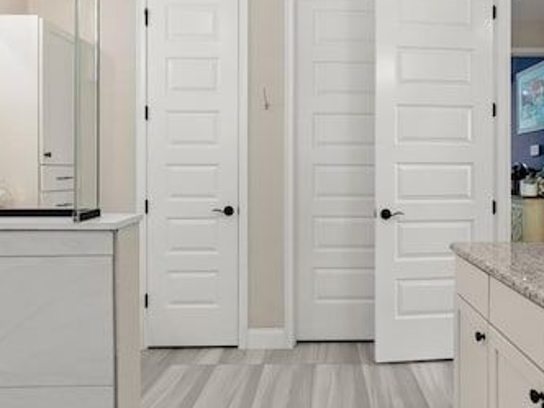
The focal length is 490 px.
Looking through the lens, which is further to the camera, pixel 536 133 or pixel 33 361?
pixel 536 133

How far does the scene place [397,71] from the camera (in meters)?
2.86

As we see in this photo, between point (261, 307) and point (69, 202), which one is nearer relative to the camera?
point (69, 202)

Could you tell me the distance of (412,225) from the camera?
2949 millimetres

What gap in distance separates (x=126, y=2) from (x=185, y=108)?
2.66ft

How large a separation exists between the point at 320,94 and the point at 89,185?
6.94 feet

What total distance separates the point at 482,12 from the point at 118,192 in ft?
8.59

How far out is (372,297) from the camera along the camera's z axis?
11.0 feet

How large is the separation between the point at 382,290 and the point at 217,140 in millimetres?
1440

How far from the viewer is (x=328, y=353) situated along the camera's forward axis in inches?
127

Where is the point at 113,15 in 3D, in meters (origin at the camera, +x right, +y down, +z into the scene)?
(-1.03, -1.26, 3.29)

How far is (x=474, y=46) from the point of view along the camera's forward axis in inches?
113

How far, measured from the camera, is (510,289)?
4.57ft

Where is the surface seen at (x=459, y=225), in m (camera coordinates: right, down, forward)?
(1.16, 0.13, 2.95)

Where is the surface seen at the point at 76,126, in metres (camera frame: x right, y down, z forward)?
(-0.53, -0.22, 1.41)

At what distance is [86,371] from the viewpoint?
1.41 metres

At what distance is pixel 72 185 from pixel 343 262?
228 cm

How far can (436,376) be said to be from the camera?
280 cm

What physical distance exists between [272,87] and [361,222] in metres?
1.08

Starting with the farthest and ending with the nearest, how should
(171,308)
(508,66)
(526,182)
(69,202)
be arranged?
1. (526,182)
2. (171,308)
3. (508,66)
4. (69,202)

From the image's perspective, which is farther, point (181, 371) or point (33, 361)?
point (181, 371)

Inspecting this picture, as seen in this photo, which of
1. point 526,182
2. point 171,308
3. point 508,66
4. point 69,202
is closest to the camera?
point 69,202

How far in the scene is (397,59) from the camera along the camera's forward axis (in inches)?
112
